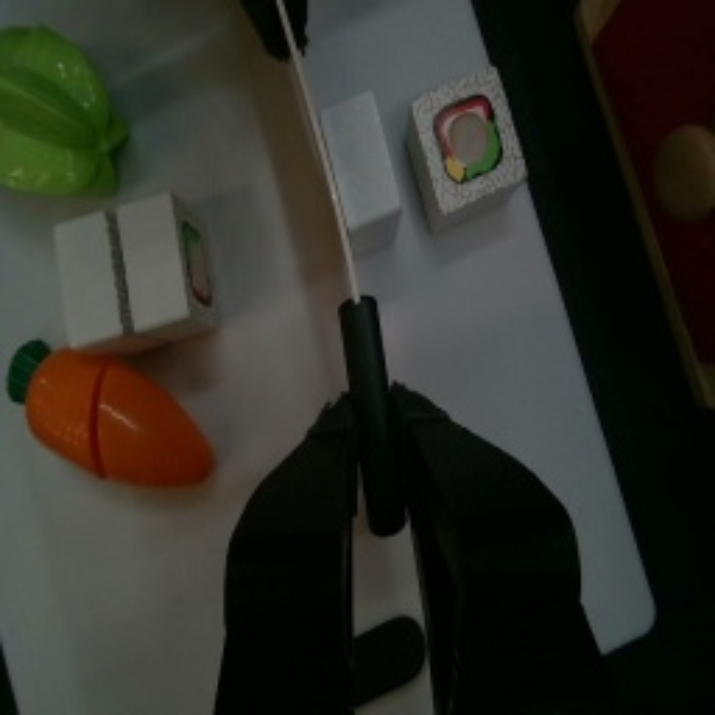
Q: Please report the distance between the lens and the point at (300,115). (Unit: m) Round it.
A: 0.23
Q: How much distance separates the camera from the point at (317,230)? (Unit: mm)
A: 230
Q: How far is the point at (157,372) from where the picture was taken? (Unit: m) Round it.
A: 0.23
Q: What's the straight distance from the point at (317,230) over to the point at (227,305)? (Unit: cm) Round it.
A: 6
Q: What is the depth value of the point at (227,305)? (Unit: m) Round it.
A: 0.23
